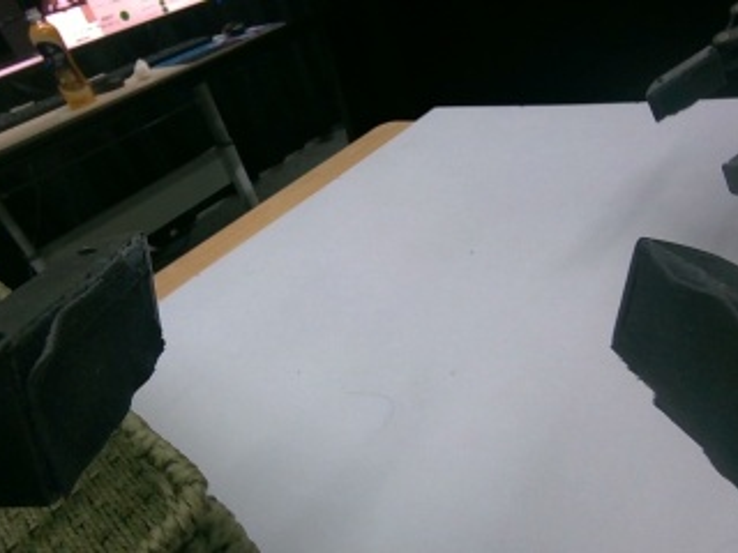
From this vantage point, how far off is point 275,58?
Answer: 2309 millimeters
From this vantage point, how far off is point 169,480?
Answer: 127 millimeters
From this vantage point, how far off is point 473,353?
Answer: 298 millimeters
